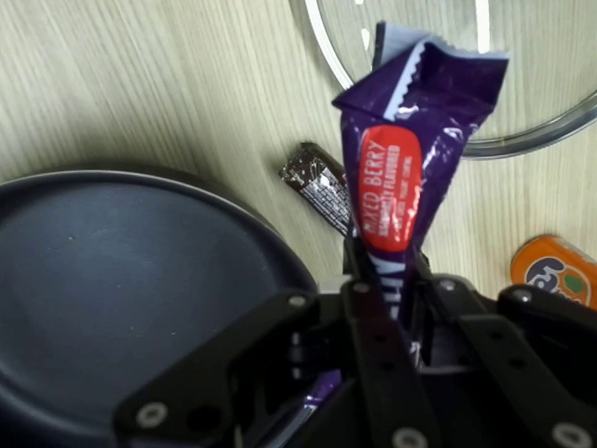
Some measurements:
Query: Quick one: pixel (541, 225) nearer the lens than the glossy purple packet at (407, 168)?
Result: No
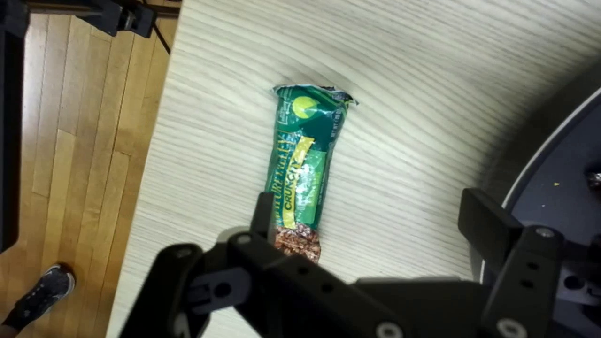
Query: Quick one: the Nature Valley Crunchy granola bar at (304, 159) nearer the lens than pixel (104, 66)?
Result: Yes
